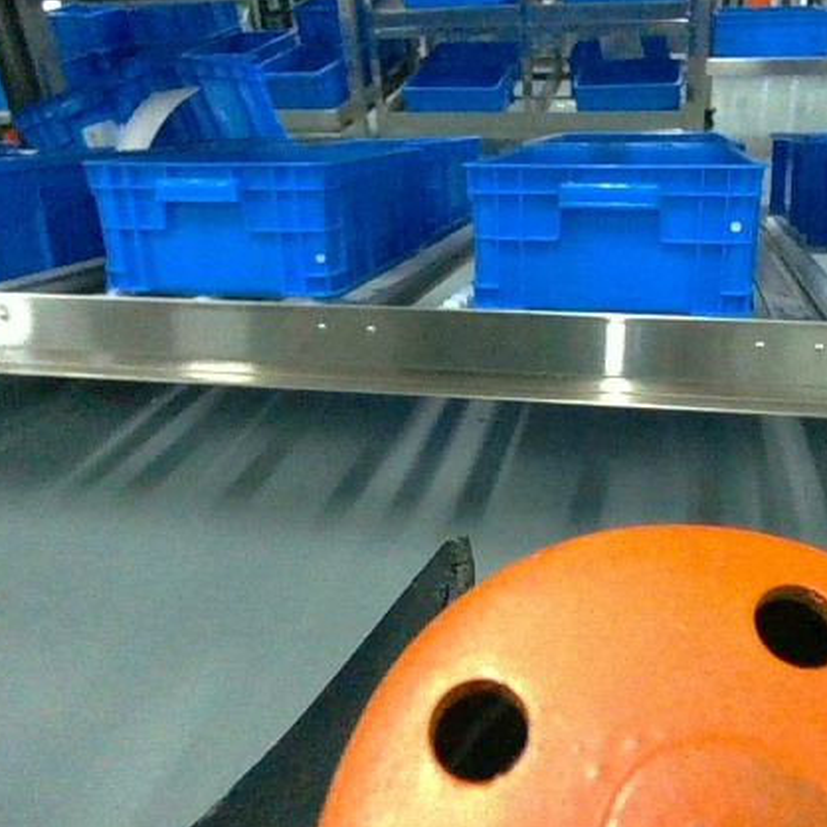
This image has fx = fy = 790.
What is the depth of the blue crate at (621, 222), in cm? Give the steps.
Physical span ≈ 29.1 cm
Edges: (475, 217), (756, 227)
Span in the image = √((756 − 475)² + (227 − 217)²) = 281 px
Distance = focal length × physical span ÷ span in the image = 790 × 29.1 ÷ 281 = 81.8 cm
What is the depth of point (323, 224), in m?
0.93
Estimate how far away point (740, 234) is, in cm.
81.2
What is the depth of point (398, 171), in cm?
119.3
